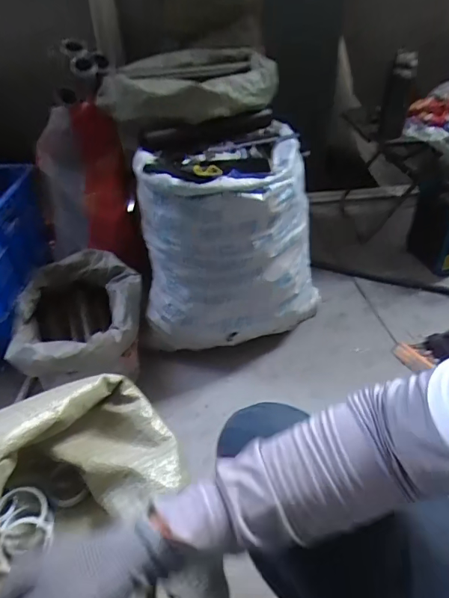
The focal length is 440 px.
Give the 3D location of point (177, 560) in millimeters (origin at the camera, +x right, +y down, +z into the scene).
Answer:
(-35, 198, 334)

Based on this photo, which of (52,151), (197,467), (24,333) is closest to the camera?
(197,467)

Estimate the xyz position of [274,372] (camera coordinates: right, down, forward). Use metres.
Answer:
(0.128, 0.189, 1.138)

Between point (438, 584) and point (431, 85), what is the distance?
1.38m

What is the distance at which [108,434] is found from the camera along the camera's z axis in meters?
0.62

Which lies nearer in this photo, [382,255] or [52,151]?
[52,151]

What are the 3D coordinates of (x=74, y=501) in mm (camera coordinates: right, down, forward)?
(-201, 272, 593)

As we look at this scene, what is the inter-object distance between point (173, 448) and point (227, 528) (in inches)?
10.69

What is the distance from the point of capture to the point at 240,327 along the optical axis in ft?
3.61

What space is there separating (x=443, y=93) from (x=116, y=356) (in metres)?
1.24

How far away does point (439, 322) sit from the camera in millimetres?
1270

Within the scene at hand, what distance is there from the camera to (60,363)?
100.0 centimetres

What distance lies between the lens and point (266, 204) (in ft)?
3.02

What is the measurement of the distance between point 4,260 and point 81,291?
0.22m

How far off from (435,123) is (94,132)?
0.96m

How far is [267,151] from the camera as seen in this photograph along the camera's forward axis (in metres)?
1.00

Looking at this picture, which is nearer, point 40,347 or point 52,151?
point 40,347

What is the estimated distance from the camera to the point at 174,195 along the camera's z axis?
917 mm

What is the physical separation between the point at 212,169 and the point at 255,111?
0.27 metres

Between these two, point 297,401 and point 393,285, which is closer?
point 297,401

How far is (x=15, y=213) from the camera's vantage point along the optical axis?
4.345ft

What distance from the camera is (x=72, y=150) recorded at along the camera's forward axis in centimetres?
119.2

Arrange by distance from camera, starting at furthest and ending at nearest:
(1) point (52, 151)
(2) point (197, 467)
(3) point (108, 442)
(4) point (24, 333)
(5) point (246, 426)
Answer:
(1) point (52, 151) → (4) point (24, 333) → (2) point (197, 467) → (3) point (108, 442) → (5) point (246, 426)
